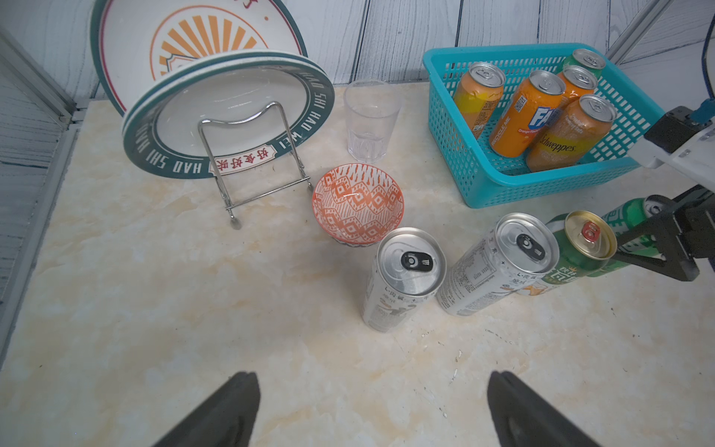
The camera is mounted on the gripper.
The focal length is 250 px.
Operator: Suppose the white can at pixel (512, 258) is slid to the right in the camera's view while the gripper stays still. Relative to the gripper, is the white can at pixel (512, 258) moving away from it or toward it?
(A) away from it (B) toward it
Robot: (A) away from it
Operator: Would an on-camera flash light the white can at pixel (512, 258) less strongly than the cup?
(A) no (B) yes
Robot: (A) no
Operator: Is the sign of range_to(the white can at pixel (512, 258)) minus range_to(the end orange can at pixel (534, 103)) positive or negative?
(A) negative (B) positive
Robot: (A) negative
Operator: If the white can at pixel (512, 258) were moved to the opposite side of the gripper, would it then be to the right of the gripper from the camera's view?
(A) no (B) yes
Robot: (A) no
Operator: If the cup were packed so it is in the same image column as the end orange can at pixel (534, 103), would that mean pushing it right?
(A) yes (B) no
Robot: (A) yes
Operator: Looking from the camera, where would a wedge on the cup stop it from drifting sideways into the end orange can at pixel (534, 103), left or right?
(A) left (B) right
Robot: (B) right
